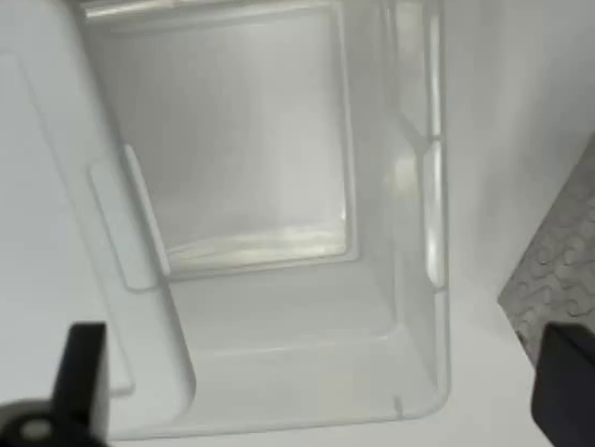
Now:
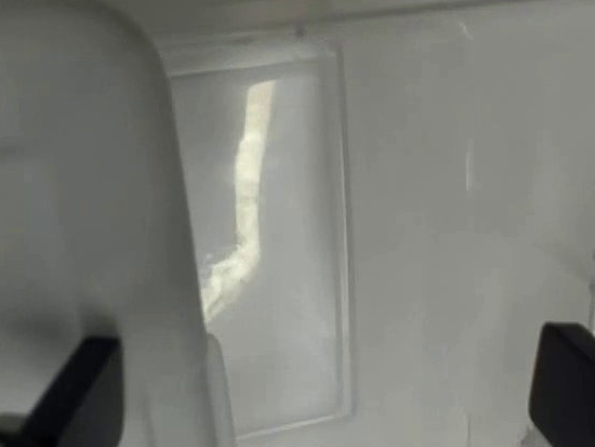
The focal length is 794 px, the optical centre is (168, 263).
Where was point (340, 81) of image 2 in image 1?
[345, 23]
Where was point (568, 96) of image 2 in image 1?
[524, 34]
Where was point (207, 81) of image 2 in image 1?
[251, 23]
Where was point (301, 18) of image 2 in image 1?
out of view
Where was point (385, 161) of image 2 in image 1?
[380, 79]
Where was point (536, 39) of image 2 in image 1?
out of view
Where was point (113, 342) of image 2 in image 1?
on the gripper
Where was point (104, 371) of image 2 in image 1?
on the gripper
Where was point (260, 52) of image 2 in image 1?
[287, 3]
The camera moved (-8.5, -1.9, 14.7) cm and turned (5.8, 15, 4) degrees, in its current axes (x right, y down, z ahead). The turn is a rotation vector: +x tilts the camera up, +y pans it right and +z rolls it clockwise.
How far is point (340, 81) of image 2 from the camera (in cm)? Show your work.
Same point in image 1: (345, 23)
Lens distortion: small
With the camera's turn undone = (345, 23) rotated by (-5.8, -15, -4) degrees = (119, 109)
Parallax in x = 119 − 340 = -221 px
Pixels from centre = 119 − 168 = -49 px
Depth = (focal length × move right − pixels from centre × move ahead) ÷ parallax = (794 × (-8.5) − (-49) × 14.7) ÷ (-221) = (-6749 − (-720.3)) ÷ (-221) = -6028.7 ÷ (-221) = 27.3 cm
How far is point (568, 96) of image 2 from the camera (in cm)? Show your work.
Same point in image 1: (524, 34)
Lens distortion: small
With the camera's turn undone = (524, 34) rotated by (-5.8, -15, -4) degrees = (279, 118)
Parallax in x = 279 − 568 = -289 px
Pixels from centre = 279 − 168 = 111 px
Depth = (focal length × move right − pixels from centre × move ahead) ÷ parallax = (794 × (-8.5) − 111 × 14.7) ÷ (-289) = (-6749 − 1631.7) ÷ (-289) = -8380.7 ÷ (-289) = 29.0 cm
